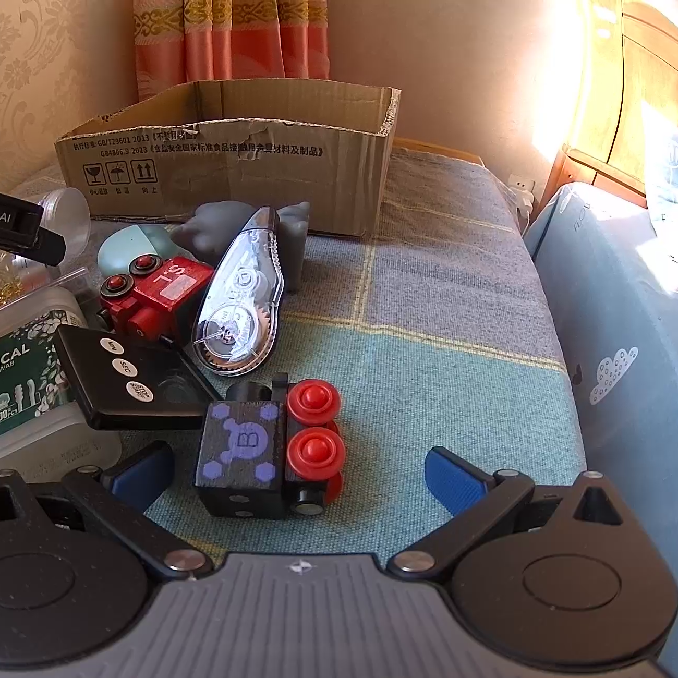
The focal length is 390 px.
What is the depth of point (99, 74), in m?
0.438
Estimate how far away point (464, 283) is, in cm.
23.5
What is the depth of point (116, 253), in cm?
21.7
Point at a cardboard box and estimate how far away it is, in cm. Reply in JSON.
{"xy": [277, 142], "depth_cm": 21.1}
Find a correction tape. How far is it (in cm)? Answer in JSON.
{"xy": [236, 326], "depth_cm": 17.6}
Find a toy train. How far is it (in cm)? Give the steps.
Location: (271, 455)
Opposite edges: (200, 442), (345, 449)
Span in pixels = √((345 - 200)² + (449 - 442)²) = 145 px
Real span ≈ 4.9 cm
Distance from the camera = focal length · real span / span in pixels = 390 · 4.9 / 145 = 13.2 cm
